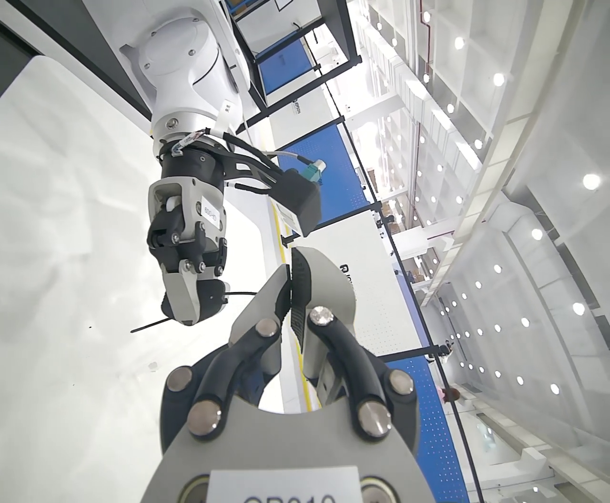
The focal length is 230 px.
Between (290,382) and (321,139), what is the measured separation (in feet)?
6.591

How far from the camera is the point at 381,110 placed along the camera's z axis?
4.778 meters

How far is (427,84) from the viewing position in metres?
4.388

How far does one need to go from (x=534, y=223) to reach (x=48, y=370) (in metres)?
5.417

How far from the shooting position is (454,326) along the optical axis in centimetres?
616.0

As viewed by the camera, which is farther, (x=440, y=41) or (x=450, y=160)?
(x=450, y=160)

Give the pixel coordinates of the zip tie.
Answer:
(149,326)

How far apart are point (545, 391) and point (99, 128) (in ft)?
22.536

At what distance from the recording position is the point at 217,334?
44.2 cm

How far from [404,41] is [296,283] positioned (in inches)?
222.49

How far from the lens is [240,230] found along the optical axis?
62.3 centimetres

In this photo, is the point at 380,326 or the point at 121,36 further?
the point at 380,326

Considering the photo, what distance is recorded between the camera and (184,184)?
0.185 m

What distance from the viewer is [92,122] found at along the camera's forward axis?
1.062 ft

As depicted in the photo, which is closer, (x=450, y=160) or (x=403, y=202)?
(x=450, y=160)

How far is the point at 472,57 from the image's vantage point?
11.130ft

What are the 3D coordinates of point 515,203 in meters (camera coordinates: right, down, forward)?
(3.869, -0.731, 3.991)

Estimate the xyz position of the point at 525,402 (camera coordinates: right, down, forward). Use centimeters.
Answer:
(483.7, 337.7, 454.4)
